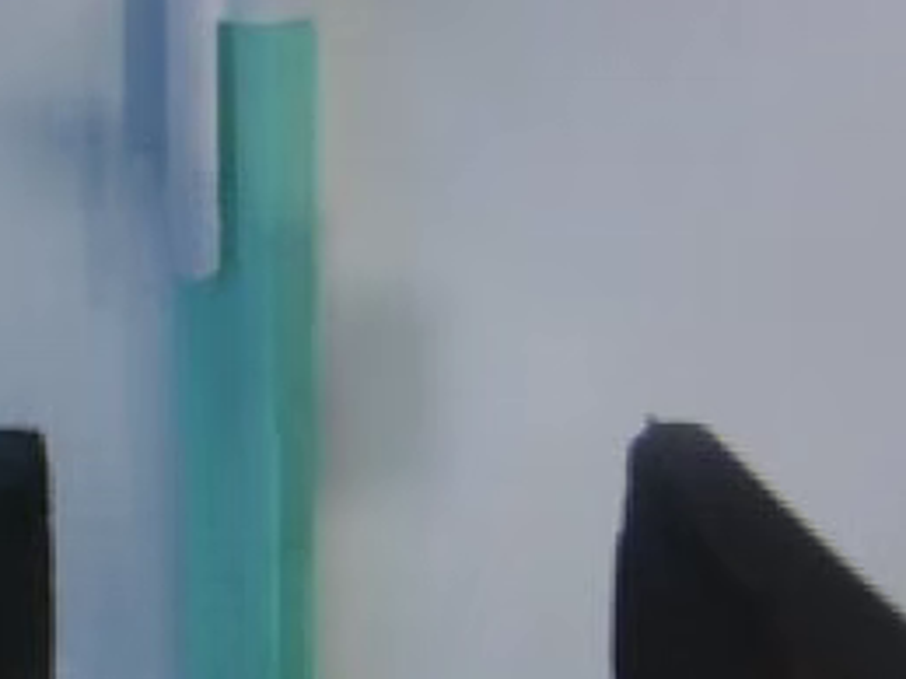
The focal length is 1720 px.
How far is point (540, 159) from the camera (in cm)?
16.7
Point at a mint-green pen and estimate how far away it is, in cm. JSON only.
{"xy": [239, 47], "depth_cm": 15.0}
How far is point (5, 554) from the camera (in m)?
0.102
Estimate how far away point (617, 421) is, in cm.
17.5
